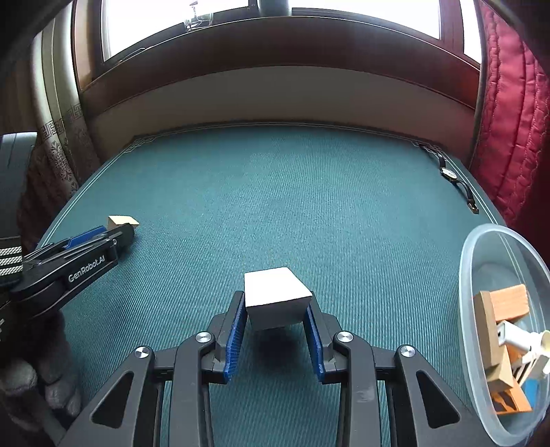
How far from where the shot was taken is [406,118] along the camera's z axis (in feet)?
1.082

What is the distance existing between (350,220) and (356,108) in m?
0.306

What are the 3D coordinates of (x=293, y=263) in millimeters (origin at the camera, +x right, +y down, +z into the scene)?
(13, 17, 164)

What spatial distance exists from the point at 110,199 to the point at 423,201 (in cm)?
43.5

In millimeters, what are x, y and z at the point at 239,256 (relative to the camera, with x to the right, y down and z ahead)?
(-30, 12, 170)

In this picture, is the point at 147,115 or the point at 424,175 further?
the point at 147,115

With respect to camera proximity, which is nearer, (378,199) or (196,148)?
(378,199)

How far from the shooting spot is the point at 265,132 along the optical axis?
338 millimetres

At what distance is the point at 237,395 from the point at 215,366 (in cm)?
6.4

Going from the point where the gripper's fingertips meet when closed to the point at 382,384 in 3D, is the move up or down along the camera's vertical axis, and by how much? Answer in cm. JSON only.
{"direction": "down", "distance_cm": 5.3}

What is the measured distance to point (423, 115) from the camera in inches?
12.34

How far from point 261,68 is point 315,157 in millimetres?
240

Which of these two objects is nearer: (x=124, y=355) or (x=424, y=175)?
(x=124, y=355)

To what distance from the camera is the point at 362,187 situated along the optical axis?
225 millimetres

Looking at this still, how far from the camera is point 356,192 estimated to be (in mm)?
220

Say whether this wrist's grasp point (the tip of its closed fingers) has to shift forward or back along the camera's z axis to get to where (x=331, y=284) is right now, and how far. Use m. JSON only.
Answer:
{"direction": "forward", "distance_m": 0.021}

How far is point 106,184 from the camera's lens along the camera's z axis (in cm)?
27.9

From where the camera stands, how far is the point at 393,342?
11.6cm

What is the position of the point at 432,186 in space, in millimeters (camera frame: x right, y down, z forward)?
(218, -77, 229)

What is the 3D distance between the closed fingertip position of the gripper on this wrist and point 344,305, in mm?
48

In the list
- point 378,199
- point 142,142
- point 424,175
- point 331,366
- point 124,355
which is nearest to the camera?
point 331,366

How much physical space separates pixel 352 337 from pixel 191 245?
15.5cm

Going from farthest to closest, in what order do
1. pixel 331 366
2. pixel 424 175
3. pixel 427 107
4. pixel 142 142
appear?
1. pixel 142 142
2. pixel 427 107
3. pixel 424 175
4. pixel 331 366

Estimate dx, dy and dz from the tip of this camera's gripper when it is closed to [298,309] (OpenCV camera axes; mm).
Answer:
(9, -4, -33)

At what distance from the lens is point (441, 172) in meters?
0.249

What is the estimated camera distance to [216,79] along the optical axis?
330 millimetres

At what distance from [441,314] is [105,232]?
11.07 inches
